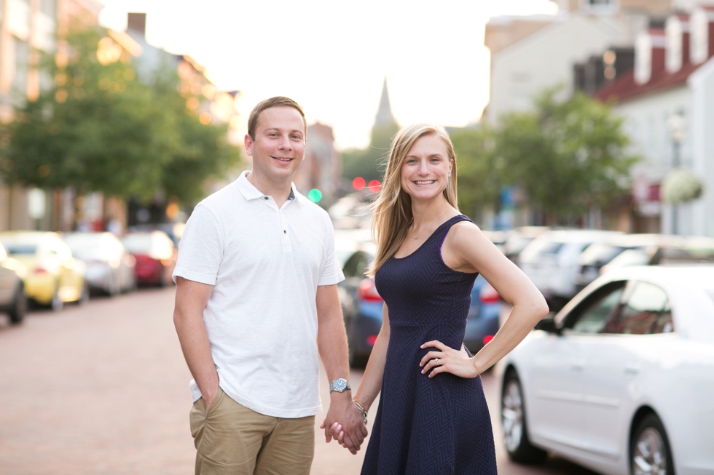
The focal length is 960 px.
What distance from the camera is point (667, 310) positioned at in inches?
225

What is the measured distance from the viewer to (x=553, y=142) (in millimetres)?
39500

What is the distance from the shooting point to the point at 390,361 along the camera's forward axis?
362cm

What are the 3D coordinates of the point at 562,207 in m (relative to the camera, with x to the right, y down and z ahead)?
(8.45, -1.23, 39.69)

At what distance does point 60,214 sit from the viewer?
41500mm

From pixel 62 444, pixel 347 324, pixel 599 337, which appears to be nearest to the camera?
pixel 599 337

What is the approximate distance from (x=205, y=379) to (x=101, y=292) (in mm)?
23330

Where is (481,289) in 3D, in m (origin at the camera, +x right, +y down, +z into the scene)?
(1.56, 0.65, 12.09)

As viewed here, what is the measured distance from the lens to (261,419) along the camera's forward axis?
3.54 m

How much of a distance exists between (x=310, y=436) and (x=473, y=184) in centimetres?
5821

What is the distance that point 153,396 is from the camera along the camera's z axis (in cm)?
1001

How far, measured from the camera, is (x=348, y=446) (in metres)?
3.81

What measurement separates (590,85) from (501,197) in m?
9.05

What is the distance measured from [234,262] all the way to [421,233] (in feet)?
2.34

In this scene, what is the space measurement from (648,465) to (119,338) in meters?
11.4

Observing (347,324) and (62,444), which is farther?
(347,324)

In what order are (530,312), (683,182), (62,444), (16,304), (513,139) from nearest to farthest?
1. (530,312)
2. (62,444)
3. (16,304)
4. (683,182)
5. (513,139)

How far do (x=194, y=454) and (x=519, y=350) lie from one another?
2.62 m

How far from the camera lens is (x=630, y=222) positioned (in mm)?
42719

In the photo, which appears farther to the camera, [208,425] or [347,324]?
[347,324]

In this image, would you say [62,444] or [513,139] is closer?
[62,444]

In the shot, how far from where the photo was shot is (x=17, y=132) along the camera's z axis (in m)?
32.7

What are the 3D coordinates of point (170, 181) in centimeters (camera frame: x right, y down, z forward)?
(-952, -286, 4909)
